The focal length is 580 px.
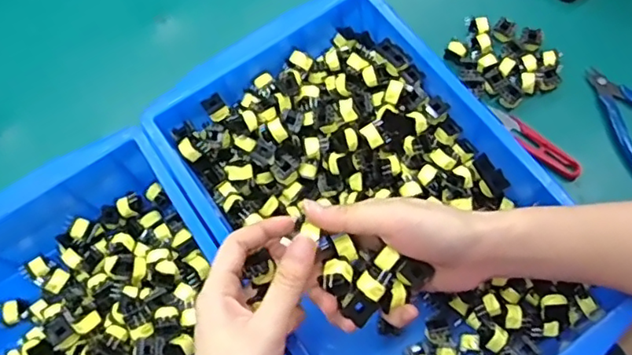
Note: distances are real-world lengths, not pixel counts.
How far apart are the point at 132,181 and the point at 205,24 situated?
0.980ft

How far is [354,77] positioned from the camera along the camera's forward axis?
19.78 inches

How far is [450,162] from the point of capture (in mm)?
465

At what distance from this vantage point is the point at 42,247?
52.9 centimetres

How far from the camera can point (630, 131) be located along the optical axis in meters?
0.516

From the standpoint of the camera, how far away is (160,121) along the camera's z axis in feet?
1.607

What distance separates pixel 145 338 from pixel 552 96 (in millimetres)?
418

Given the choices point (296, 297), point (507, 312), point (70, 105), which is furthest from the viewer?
point (70, 105)

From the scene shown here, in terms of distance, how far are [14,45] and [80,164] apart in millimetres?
322

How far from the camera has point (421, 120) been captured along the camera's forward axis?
0.472 meters

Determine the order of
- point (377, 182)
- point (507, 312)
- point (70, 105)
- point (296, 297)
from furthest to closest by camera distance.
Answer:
point (70, 105) → point (377, 182) → point (507, 312) → point (296, 297)

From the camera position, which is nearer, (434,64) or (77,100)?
(434,64)

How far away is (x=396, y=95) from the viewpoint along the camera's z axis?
1.577 feet

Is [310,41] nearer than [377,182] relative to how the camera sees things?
No

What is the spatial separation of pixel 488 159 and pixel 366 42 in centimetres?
16.5

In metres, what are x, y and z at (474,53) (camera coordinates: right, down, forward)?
(0.157, -0.123, 0.559)

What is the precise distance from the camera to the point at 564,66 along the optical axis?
0.546 metres

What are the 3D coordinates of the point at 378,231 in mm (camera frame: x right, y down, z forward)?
(38, 32, 344)

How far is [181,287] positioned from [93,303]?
2.85 inches

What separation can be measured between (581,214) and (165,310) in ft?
0.985

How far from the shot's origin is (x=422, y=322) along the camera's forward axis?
0.476 metres

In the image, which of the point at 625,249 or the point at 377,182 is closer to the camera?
the point at 625,249

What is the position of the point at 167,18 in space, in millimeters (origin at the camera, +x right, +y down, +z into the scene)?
(-190, -205, 754)
